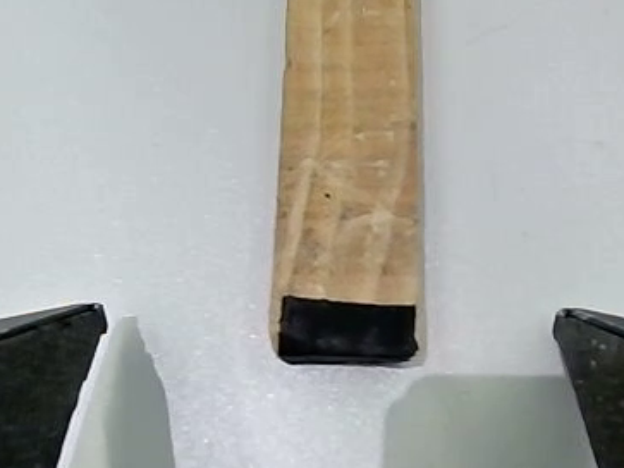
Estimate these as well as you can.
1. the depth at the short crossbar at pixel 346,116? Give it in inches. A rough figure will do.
5 in.
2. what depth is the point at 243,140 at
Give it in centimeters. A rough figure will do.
13 cm.
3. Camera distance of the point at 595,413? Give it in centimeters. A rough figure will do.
8 cm.
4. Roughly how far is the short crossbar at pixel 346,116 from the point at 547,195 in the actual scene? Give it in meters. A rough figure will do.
0.05 m.
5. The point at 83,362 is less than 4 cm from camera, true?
No.
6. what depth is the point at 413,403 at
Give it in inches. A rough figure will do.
4 in.
